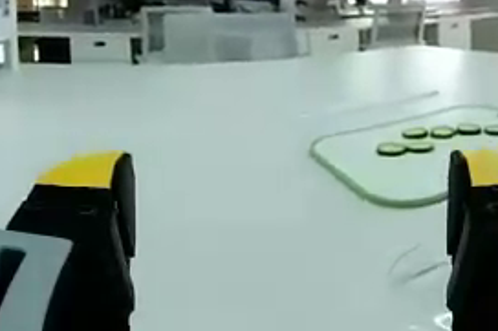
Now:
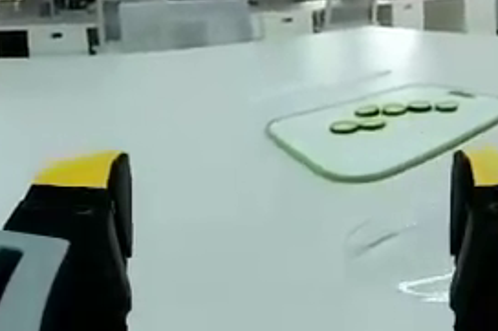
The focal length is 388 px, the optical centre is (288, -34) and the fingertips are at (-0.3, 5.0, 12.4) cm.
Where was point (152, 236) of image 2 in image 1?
[181, 251]
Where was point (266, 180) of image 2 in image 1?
[306, 199]
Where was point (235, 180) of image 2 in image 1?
[274, 199]
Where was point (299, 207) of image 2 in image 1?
[339, 229]
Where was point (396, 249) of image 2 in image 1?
[440, 279]
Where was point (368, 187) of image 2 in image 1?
[415, 212]
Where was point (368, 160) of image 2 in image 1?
[416, 184]
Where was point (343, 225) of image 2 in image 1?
[386, 251]
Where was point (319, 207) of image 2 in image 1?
[361, 230]
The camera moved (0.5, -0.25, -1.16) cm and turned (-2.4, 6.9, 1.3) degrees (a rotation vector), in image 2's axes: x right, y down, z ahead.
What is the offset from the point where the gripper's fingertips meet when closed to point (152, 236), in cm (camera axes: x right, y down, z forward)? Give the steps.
Match in image 1: (181, 251)
Lens distortion: too large to triangulate
Estimated depth ≈ 21.8 cm
Right of the camera ≈ -9.8 cm
Down from the camera ≈ 19.6 cm
From the fingertips = (right, down, depth) − fingertips = (-9.8, 19.6, 21.8) − (-0.3, 5.0, 12.4) = (-9.5, 14.6, 9.4) cm
Between the fingers? no
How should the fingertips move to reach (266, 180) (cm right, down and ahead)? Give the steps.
Match in image 1: (306, 199)
Lens distortion: too large to triangulate
Estimated depth ≈ 31.7 cm
Right of the camera ≈ -2.0 cm
Down from the camera ≈ 19.6 cm
From the fingertips = (right, down, depth) − fingertips = (-2.0, 19.6, 31.7) − (-0.3, 5.0, 12.4) = (-1.7, 14.6, 19.3) cm
Between the fingers? no
